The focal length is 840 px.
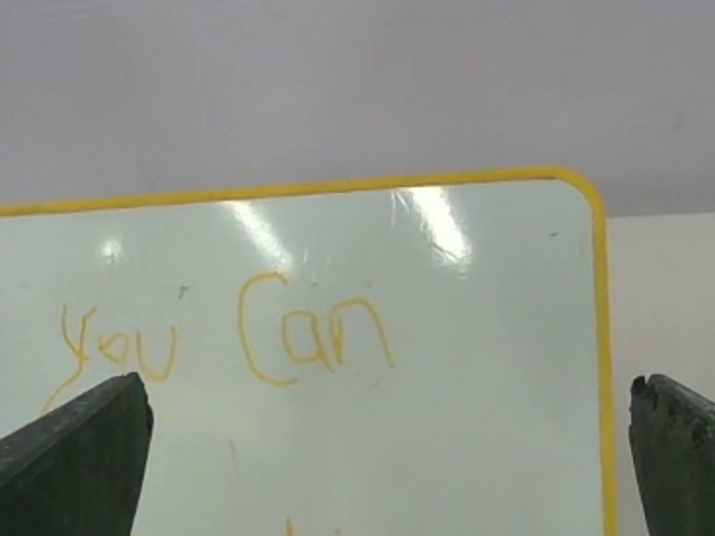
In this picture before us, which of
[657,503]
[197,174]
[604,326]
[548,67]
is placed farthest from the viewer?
[197,174]

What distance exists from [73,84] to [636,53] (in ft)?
1.577

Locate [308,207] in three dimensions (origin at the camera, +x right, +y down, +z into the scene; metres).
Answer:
(-0.023, -0.029, 0.416)

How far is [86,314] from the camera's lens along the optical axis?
0.452m

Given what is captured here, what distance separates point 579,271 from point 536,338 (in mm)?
37

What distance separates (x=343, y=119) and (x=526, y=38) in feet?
0.566

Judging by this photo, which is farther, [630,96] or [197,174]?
[197,174]

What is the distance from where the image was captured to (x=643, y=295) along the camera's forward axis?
670 mm

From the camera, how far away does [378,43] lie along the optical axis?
2.281 feet

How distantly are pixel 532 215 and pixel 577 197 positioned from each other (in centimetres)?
2.2

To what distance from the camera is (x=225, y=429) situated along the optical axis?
1.438 ft

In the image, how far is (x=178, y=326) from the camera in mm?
439

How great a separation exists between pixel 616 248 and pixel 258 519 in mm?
422

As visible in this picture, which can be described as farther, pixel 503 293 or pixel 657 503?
pixel 503 293

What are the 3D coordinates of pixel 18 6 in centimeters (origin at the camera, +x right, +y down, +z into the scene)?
(-27.8, -21.4, 71.0)

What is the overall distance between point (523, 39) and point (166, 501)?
1.476 ft

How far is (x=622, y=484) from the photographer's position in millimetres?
538

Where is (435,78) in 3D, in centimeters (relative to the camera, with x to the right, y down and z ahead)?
(6.7, -15.8, 71.0)

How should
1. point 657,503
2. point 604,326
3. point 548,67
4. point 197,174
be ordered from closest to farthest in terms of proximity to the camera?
point 657,503 < point 604,326 < point 548,67 < point 197,174

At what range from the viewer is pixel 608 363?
15.14 inches

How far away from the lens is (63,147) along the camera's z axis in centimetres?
80.0

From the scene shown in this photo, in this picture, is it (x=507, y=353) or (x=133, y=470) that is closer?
(x=133, y=470)

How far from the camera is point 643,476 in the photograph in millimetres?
138
